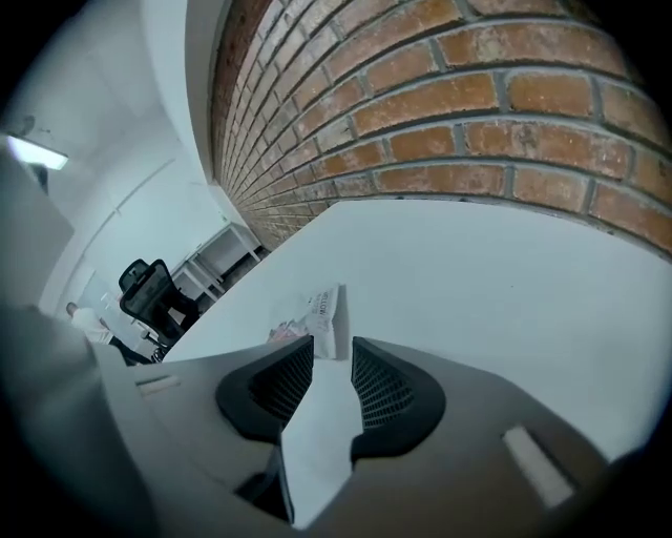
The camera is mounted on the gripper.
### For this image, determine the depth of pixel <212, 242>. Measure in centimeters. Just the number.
210.5

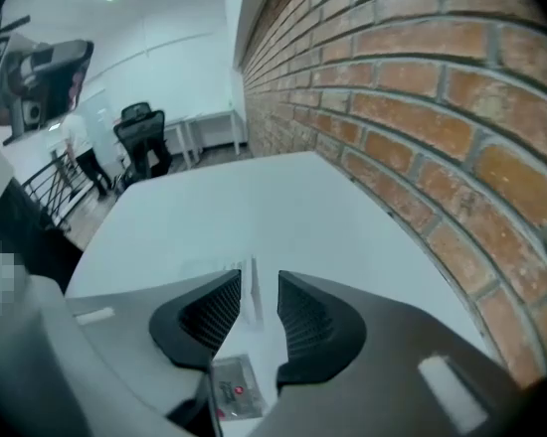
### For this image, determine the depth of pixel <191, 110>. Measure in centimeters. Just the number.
194.1

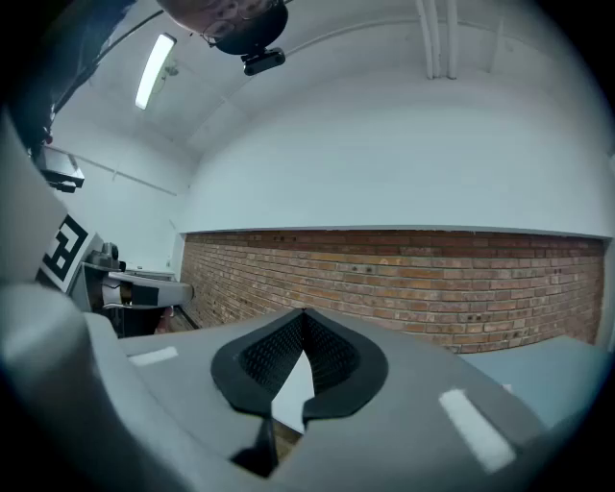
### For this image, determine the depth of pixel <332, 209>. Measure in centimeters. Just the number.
75.9

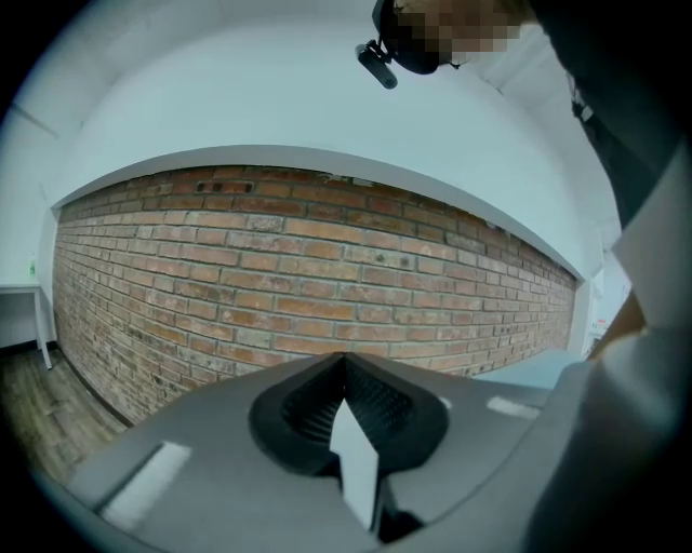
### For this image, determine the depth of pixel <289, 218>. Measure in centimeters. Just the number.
42.6

